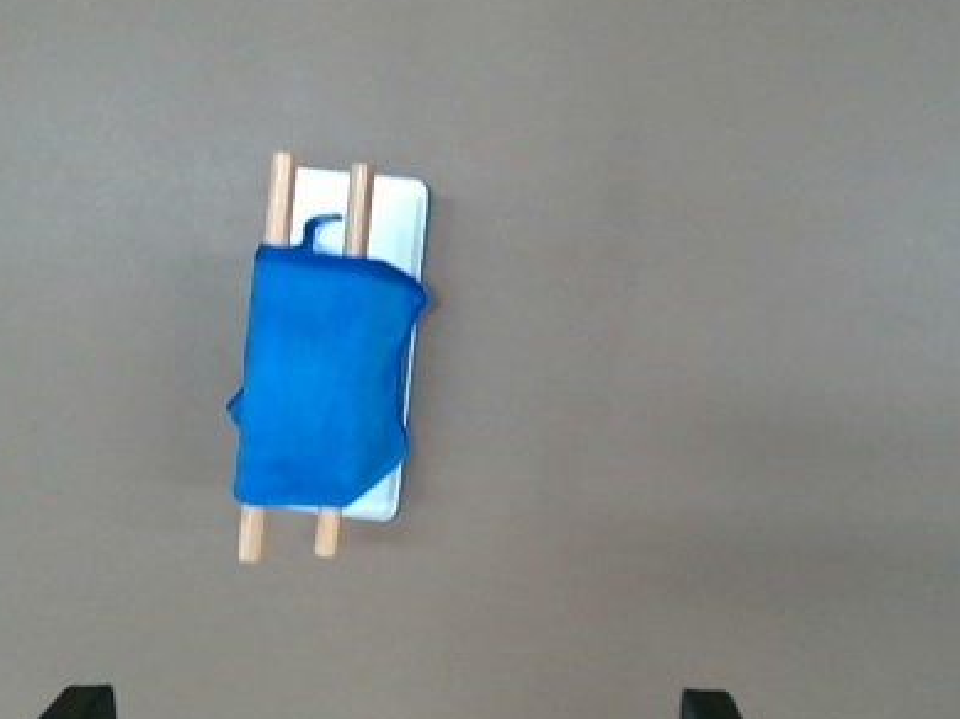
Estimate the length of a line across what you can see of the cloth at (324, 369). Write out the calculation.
True size: about 14.9 cm
Opposite edges: (309, 506), (338, 257)
Apparent size = sqrt((338 - 309)^2 + (506 - 257)^2) = 251 px
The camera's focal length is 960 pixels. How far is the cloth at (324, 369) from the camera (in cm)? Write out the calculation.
Distance = focal length * true size / apparent size = 960 * 14.9 / 251 = 57.0 cm
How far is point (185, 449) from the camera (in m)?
0.700
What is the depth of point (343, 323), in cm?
56.4
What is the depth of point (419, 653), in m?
0.705
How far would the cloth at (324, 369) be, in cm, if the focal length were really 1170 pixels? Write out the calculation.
Distance = focal length * true size / apparent size = 1170 * 14.9 / 251 = 69.5 cm
